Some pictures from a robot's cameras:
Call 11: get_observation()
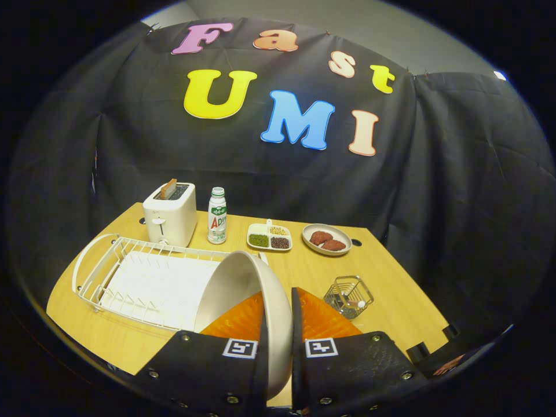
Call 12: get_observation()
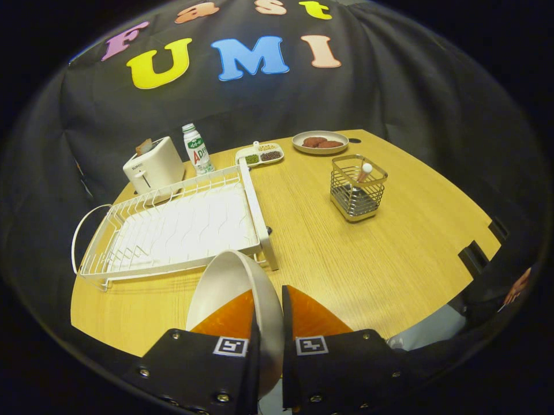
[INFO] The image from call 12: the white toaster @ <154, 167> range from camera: 40 centimeters.
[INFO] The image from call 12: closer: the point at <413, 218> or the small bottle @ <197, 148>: The point at <413, 218>.
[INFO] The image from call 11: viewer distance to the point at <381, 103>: 84 centimeters.
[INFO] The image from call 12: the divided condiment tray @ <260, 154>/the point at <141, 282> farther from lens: The divided condiment tray @ <260, 154>.
